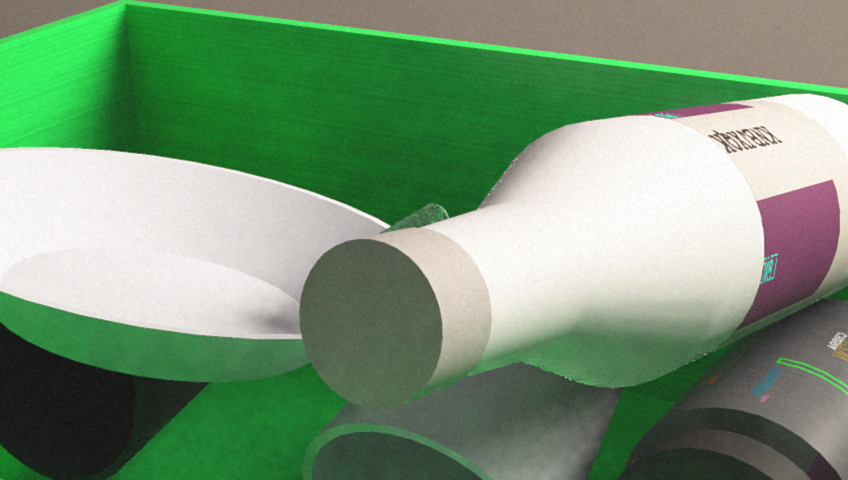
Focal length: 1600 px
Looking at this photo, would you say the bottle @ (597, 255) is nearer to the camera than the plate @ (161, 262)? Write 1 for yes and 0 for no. 1
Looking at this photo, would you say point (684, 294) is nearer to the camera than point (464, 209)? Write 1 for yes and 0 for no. 1
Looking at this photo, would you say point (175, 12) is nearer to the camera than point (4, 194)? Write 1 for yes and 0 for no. 0
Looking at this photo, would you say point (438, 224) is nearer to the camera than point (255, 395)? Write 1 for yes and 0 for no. 1
